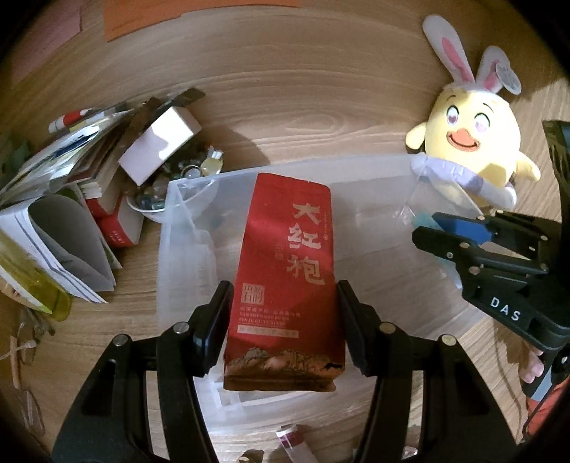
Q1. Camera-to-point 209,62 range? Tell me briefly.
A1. 6.5 inches or so.

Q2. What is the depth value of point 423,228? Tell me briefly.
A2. The camera is 5.6 inches from point 423,228.

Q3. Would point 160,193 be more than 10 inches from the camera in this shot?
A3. no

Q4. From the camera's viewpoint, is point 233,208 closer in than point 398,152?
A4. yes

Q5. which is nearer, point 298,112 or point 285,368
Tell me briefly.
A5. That's point 285,368.

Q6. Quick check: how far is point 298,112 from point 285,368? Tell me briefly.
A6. The distance is about 10.0 inches.

